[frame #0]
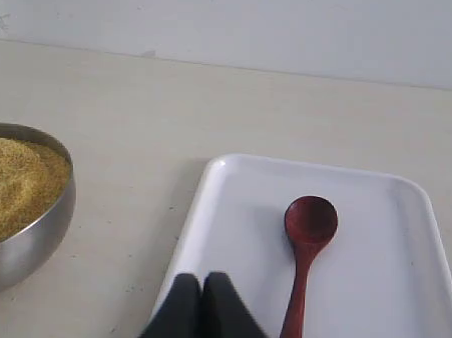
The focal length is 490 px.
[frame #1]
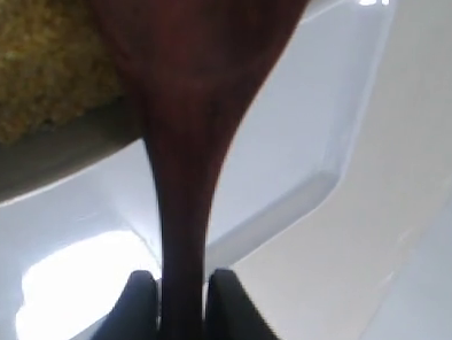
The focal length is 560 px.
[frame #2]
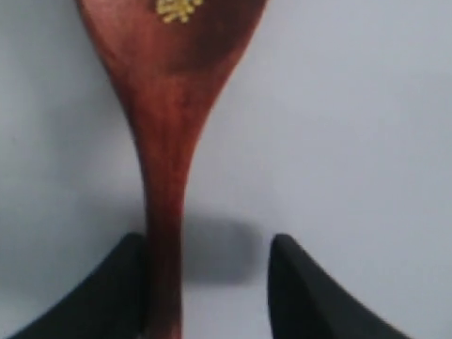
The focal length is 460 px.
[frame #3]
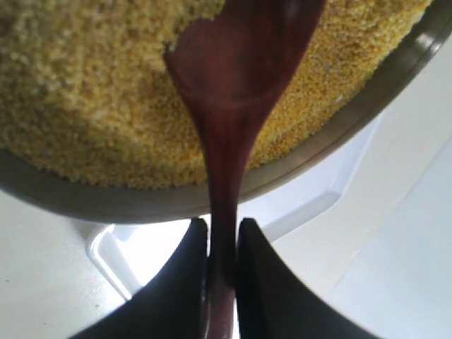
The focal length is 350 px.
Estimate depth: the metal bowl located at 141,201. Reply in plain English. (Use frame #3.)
11.5 cm, roughly.

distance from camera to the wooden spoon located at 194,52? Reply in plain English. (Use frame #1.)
Roughly 9.4 cm.

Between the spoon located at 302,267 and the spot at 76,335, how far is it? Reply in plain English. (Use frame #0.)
Just about 16.2 cm.

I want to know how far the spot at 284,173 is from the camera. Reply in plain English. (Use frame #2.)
It's 12.0 cm away.

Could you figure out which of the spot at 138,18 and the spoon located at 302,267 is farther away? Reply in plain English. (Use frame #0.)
The spot at 138,18 lies farther out.

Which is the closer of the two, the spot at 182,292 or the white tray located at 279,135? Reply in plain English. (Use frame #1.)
the spot at 182,292

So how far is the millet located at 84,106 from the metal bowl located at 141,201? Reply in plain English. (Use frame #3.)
Straight line: 4.1 cm.

